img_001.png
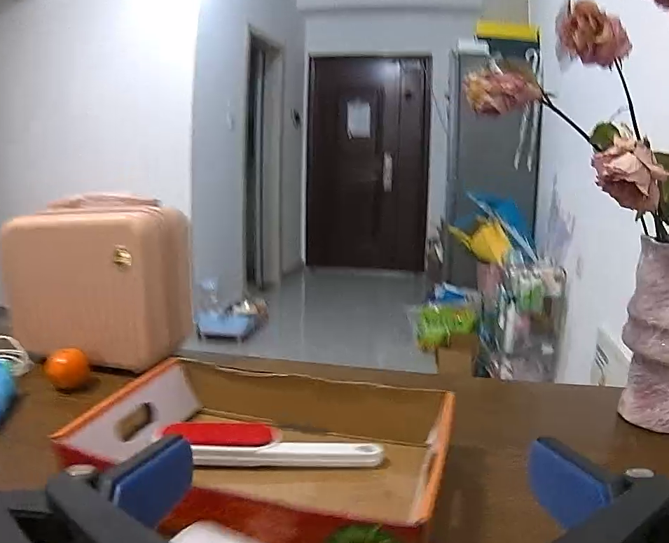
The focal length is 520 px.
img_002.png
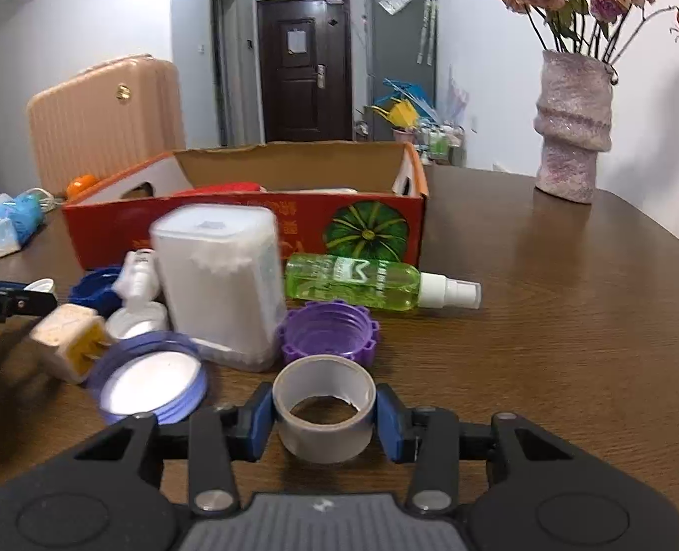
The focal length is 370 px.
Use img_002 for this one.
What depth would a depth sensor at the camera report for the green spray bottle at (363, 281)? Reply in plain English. The distance from the camera to the green spray bottle at (363, 281) is 228 mm.
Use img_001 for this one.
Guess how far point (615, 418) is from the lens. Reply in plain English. The camera is separated from point (615, 418) by 575 mm.
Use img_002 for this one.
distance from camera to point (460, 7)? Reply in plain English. Seen from the camera, point (460, 7) lies at a depth of 1663 mm.
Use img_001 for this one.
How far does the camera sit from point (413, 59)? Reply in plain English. The camera is separated from point (413, 59) by 4507 mm.
